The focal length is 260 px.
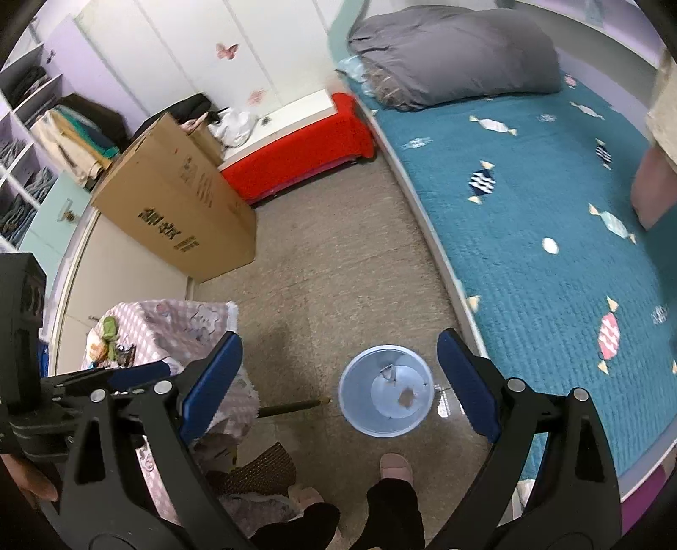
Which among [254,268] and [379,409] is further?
[254,268]

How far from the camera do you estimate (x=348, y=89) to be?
1.259 metres

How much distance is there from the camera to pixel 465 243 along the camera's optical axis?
0.533 metres

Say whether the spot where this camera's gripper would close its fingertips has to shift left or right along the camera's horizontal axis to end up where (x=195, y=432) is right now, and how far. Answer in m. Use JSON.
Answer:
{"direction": "left", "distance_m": 0.046}

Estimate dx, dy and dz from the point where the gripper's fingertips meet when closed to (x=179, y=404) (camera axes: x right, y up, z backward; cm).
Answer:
(-5.0, -0.7, 7.0)

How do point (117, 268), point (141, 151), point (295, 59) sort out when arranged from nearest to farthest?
point (141, 151)
point (117, 268)
point (295, 59)

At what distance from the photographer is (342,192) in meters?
1.350

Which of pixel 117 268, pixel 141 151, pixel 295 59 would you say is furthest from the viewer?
pixel 295 59

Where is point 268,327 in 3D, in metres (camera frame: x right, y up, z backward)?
(-0.321, -0.297, -1.102)

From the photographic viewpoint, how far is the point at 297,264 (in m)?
1.220

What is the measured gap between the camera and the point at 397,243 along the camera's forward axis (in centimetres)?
109.5

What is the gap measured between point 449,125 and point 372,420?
0.951 metres

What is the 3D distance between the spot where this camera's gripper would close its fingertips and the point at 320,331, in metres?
0.923

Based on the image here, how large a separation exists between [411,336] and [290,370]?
49.7cm

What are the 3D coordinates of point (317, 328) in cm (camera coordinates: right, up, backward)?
(-9.2, -27.4, -102.7)

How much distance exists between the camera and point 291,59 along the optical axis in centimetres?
108.9

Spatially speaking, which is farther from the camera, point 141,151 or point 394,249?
point 394,249

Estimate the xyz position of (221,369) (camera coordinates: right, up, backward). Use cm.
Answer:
(-4.5, -4.1, -8.5)

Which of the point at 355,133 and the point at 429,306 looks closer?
the point at 429,306

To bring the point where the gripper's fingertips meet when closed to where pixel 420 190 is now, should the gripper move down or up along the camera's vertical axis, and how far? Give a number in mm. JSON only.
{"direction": "up", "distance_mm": 223}

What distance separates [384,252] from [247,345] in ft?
2.426

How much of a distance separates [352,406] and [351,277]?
22.13 inches

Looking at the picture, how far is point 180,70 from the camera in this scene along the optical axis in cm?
94.3

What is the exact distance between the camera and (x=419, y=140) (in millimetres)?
744

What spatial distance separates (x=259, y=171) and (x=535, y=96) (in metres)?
1.387

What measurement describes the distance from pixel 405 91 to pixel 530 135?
0.454 meters

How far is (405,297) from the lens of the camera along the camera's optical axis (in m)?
0.966
